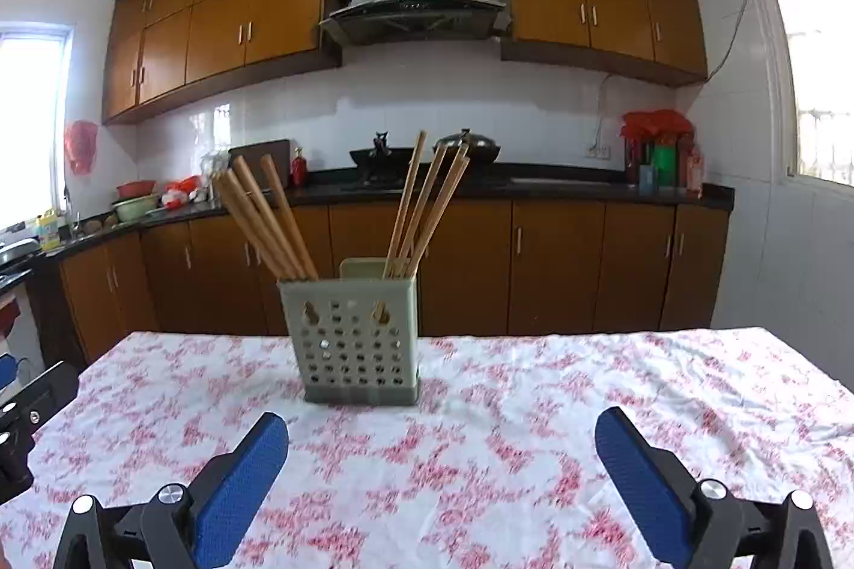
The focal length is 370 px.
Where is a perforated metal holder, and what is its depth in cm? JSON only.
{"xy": [354, 325], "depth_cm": 33.7}
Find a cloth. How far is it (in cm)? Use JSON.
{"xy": [454, 544], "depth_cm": 21.9}
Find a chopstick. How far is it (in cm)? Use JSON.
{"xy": [401, 219], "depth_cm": 29.3}
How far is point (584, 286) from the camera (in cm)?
153.3
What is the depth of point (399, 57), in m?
1.651
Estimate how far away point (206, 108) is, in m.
1.706
